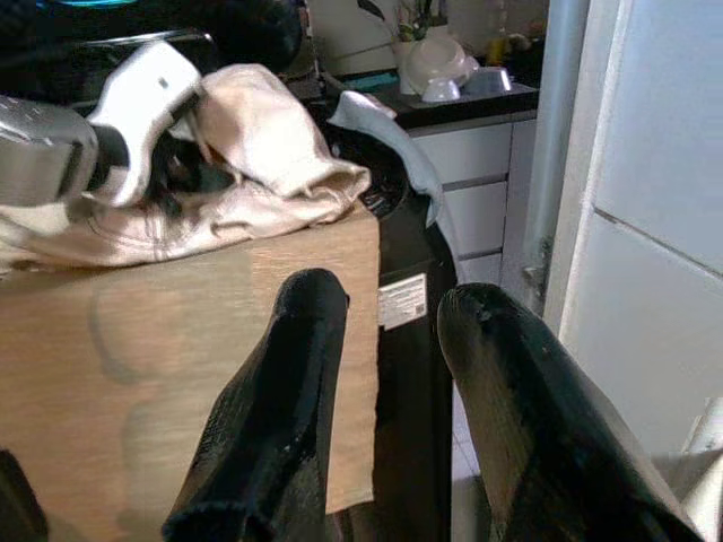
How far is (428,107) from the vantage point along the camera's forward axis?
38.58 inches

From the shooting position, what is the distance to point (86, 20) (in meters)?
0.566

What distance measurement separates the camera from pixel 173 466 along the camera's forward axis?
0.413m

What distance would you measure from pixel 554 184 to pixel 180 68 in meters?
0.280

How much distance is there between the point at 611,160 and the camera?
294mm

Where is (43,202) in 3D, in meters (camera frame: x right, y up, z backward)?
(-0.188, 0.037, -0.273)

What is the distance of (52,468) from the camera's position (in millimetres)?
398

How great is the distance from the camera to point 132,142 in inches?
12.23

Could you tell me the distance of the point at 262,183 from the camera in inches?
15.22

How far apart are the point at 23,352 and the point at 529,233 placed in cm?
41.3

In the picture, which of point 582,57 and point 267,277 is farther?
point 267,277

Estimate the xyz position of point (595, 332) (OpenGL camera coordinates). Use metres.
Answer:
(0.183, -0.052, -0.345)

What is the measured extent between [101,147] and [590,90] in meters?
0.322

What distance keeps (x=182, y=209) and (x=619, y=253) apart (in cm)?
33.7

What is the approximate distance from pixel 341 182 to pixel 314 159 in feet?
0.109

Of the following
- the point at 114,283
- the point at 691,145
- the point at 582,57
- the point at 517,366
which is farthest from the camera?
the point at 114,283

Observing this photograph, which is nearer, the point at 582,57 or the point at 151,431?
the point at 582,57

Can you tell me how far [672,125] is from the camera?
246mm

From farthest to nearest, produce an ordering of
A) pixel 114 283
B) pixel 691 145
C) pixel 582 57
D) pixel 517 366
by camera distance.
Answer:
1. pixel 114 283
2. pixel 582 57
3. pixel 691 145
4. pixel 517 366

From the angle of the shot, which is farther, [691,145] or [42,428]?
[42,428]

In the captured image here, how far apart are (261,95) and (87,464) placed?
35.5cm

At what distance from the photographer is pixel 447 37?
1078mm

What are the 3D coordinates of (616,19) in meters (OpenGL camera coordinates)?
(0.153, 0.144, -0.265)
